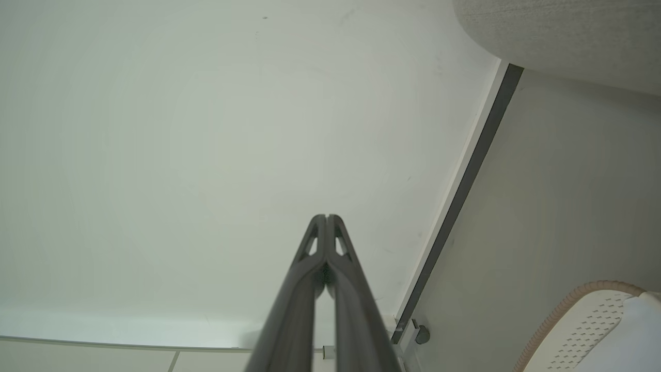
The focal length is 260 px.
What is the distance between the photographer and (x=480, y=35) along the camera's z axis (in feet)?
0.975

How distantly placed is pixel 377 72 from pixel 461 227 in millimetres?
521

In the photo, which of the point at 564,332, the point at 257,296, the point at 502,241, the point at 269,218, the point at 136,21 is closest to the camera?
the point at 564,332

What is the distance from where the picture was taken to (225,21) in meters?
0.487

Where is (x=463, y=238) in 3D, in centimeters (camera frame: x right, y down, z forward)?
(40.6, 9.8, 76.4)

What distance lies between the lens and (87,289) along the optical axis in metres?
0.876

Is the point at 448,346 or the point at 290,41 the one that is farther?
the point at 448,346

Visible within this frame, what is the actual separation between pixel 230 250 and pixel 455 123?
0.754 metres

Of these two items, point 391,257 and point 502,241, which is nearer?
point 502,241

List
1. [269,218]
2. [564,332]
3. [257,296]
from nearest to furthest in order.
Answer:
1. [564,332]
2. [269,218]
3. [257,296]

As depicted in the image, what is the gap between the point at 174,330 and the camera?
1.039 metres

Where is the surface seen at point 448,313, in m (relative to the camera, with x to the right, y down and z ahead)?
(0.386, 0.350, 0.813)

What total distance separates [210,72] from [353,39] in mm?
313

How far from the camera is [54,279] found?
0.839 m

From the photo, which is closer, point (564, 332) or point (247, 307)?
point (564, 332)

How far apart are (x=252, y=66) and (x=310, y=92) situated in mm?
132

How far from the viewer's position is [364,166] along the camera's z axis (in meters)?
0.681

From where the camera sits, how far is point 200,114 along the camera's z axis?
0.582 meters

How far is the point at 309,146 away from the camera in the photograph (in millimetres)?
643

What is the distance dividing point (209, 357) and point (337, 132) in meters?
0.861

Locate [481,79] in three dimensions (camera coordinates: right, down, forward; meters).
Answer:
(0.353, -0.296, 0.578)

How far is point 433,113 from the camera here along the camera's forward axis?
0.614 m

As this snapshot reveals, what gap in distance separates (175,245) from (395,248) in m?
0.717
